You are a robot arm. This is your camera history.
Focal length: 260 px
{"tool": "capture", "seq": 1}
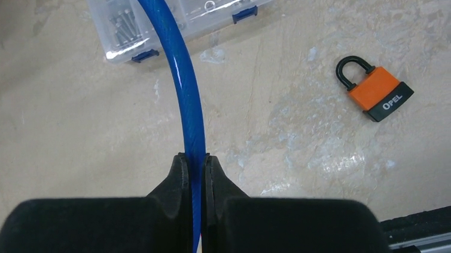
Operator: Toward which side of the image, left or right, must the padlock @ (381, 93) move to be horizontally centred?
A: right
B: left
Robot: B
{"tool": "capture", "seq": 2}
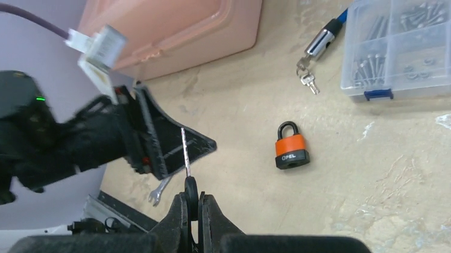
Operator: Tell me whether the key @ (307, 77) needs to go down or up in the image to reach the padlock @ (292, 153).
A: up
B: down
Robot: B
